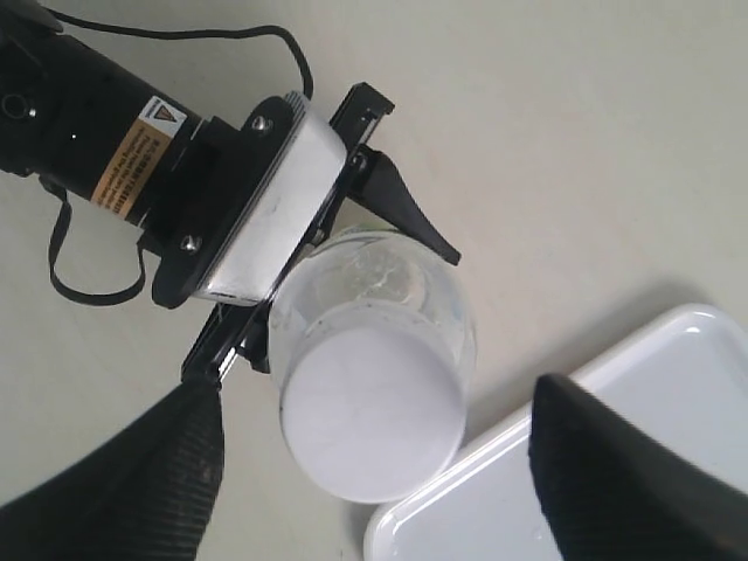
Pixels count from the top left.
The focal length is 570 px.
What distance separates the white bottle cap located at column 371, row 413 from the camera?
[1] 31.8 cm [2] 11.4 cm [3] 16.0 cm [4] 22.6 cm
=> [2]
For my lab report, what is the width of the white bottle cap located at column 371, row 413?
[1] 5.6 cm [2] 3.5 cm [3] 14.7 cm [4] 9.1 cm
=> [2]
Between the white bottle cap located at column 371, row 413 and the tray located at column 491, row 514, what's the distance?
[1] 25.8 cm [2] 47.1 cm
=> [1]
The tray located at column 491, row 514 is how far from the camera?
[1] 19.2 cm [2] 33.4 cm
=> [2]
